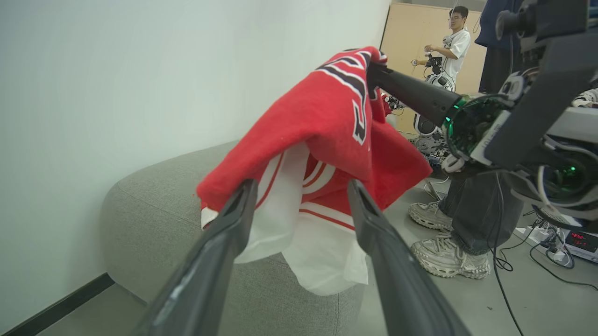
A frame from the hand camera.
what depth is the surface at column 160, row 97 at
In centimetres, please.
Roughly 56 centimeters.

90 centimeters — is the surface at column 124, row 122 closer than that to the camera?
Yep.

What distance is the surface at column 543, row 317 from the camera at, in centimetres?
Roughly 67 centimeters.

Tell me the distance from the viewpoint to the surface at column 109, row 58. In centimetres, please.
Roughly 43 centimeters.

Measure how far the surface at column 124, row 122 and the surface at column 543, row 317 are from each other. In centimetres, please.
Roughly 133 centimeters.

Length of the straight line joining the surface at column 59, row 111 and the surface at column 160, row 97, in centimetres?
Roughly 21 centimeters.

